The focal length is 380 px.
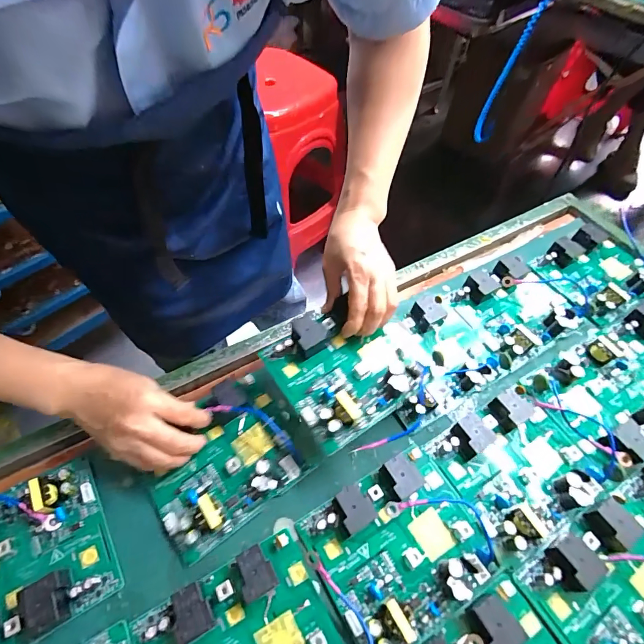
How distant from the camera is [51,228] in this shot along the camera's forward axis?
0.399m

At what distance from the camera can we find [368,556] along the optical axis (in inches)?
11.81

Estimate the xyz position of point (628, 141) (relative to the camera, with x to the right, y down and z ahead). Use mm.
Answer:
(1105, -649, 1410)

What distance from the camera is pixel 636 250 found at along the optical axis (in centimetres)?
48.7

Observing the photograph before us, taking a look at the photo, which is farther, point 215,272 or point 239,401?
point 215,272

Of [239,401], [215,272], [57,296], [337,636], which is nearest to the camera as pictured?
[337,636]

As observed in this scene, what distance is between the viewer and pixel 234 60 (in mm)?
240

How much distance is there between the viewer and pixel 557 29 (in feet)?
3.889

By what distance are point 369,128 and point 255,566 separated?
0.381m

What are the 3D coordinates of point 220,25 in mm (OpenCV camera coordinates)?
(-58, -169, 217)

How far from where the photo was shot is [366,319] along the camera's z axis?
0.341 metres

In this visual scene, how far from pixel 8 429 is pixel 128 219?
2.715 feet

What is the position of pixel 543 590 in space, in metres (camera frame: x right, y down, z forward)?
(0.172, 0.210, 0.294)

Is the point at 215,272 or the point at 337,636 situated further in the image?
the point at 215,272

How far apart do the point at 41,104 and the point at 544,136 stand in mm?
1796

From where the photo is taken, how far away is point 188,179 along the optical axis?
42.1cm

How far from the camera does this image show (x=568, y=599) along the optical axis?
0.294m

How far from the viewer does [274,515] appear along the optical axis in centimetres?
31.5

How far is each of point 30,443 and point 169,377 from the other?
0.127 meters

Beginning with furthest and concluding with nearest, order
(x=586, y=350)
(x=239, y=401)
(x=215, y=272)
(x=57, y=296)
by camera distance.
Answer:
1. (x=57, y=296)
2. (x=215, y=272)
3. (x=586, y=350)
4. (x=239, y=401)

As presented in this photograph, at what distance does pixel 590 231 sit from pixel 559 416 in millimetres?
265

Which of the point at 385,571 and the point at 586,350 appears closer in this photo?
the point at 385,571

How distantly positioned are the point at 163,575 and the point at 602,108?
5.805 feet
